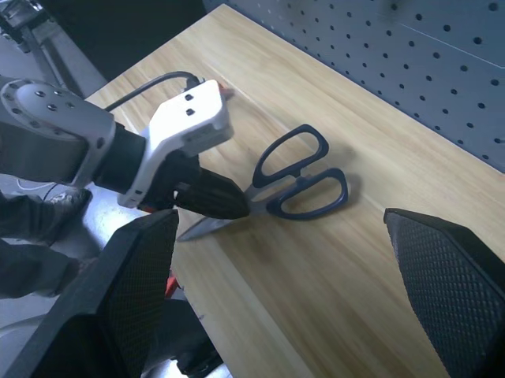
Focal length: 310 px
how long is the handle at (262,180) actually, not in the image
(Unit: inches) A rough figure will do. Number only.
4
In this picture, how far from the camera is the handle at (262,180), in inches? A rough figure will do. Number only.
13
